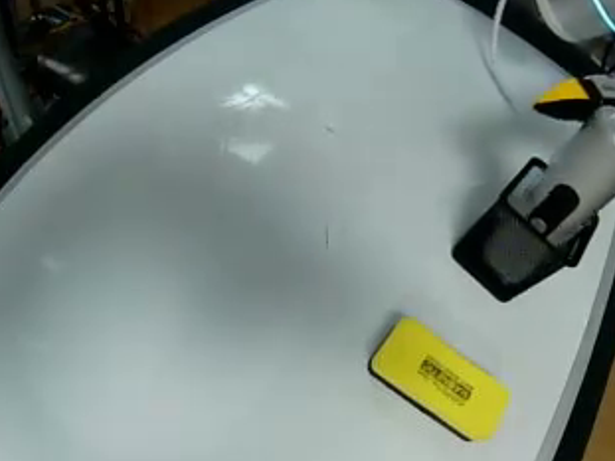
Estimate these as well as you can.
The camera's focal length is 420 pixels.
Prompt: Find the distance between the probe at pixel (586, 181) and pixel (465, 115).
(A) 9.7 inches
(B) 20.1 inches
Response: A

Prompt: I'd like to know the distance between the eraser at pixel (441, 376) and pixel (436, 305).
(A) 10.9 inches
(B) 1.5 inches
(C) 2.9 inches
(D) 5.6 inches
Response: C

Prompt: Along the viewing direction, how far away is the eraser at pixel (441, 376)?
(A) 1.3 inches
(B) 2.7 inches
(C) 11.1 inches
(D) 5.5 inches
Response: C

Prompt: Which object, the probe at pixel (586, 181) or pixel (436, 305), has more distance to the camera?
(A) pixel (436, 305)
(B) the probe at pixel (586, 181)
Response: A

